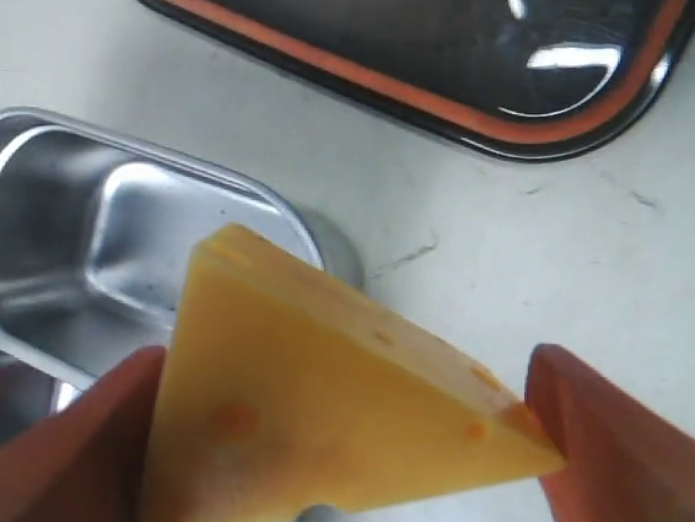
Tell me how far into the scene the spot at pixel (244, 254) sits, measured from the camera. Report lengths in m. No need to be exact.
0.09 m
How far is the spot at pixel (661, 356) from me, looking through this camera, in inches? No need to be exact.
8 in
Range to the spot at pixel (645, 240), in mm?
193 mm
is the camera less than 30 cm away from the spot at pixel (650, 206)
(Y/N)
Y
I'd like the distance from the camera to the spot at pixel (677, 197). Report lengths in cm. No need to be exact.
19 cm
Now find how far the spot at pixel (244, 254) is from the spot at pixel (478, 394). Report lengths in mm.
42 mm
